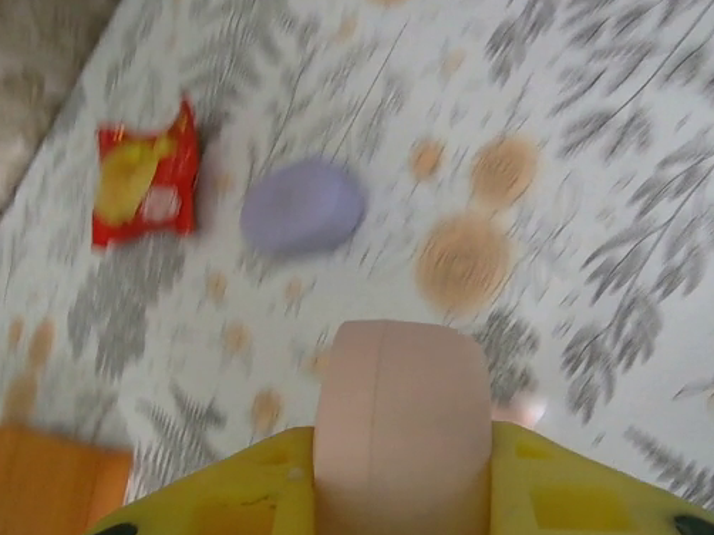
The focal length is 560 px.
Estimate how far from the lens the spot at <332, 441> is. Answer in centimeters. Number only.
7

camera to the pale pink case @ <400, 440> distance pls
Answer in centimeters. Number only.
7

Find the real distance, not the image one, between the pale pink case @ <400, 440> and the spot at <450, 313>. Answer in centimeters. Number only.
15

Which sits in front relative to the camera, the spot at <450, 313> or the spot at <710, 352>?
spot at <710, 352>

